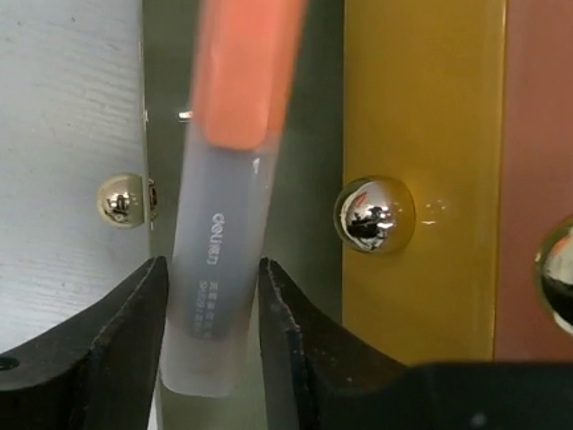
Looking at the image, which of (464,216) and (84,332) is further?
(464,216)

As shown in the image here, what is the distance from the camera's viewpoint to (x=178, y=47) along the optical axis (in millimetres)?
176

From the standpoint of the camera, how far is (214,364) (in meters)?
0.154

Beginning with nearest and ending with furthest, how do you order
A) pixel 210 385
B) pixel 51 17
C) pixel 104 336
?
pixel 104 336 → pixel 210 385 → pixel 51 17

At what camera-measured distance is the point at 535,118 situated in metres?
0.109

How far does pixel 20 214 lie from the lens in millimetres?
246

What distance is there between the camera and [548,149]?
10.6 cm

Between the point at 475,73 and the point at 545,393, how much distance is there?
105 mm

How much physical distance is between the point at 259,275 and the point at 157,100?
0.073 meters

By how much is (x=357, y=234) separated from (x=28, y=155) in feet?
0.583

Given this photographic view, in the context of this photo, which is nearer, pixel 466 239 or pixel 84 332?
pixel 84 332

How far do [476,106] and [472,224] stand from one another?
0.090 feet

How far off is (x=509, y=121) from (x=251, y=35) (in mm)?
62

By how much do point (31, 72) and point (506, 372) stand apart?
25.9 centimetres

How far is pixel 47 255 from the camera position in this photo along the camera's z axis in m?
0.252

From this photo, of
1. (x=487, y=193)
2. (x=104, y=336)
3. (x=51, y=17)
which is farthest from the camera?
(x=51, y=17)

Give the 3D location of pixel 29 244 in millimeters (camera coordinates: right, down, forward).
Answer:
(-129, 15, 249)

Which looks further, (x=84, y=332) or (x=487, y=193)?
(x=487, y=193)

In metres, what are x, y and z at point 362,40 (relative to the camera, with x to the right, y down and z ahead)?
(0.025, -0.058, 0.176)

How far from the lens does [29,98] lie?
24.1 cm

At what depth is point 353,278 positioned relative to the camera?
0.189 meters

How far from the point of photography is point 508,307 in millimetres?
116

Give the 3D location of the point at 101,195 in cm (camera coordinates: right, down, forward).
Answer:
(-7.4, -0.8, 20.1)
